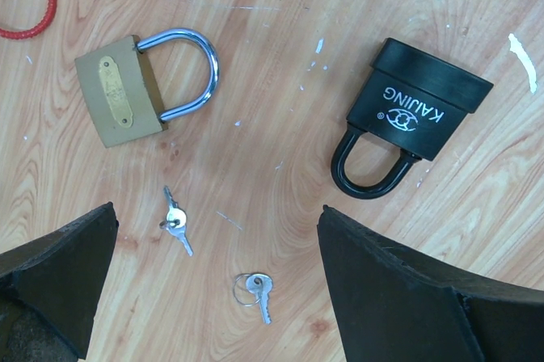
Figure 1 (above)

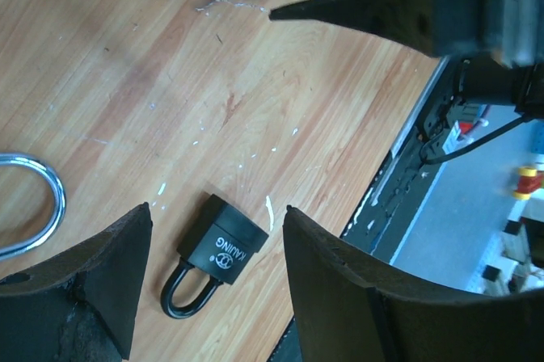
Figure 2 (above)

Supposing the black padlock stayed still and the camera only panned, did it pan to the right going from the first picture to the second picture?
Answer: Yes
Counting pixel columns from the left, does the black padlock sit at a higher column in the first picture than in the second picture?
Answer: Yes
